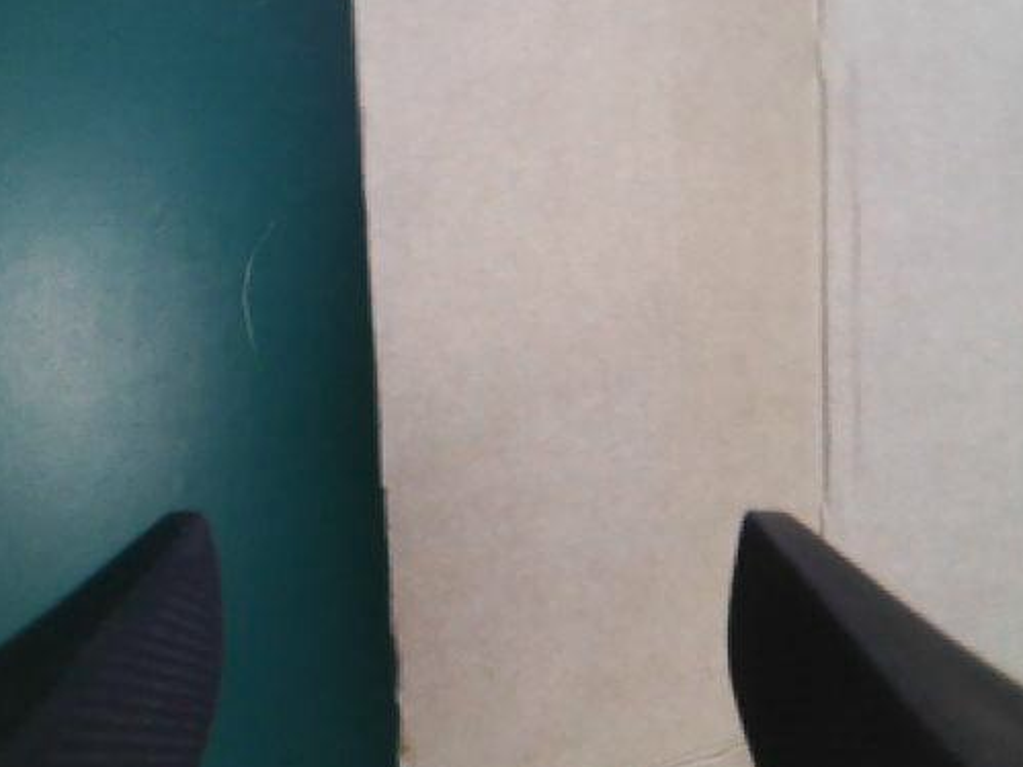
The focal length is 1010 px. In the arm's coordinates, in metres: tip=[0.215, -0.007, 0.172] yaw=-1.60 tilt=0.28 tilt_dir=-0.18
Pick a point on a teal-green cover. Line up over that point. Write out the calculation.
Teal-green cover: at (99, 308)
Going straight down, the gripper lands at: (468, 461)
Gap right in the image ≈ -0.078 m
Gap up in the image ≈ 0.027 m
Image right, in the arm's axes = (cos(yaw), sin(yaw)) = (cos(-1.60), sin(-1.60)) = (-0.029, -1.000)
Image up, in the arm's axes = (-sin(yaw), cos(yaw)) = (1.000, -0.029)
Move = gap right × image right + gap up × image up = -0.078 × (-0.029, -1.000) + 0.027 × (1.000, -0.029) = (0.029, 0.077) m
New position = tip + move = (0.215, -0.007) + (0.029, 0.077) = (0.244, 0.070) m
Length of the move = √(0.029² + 0.077²) = 0.082 m
Lined up before moving (within 0.02 m)? 0.082 ≥ 0.02, so no
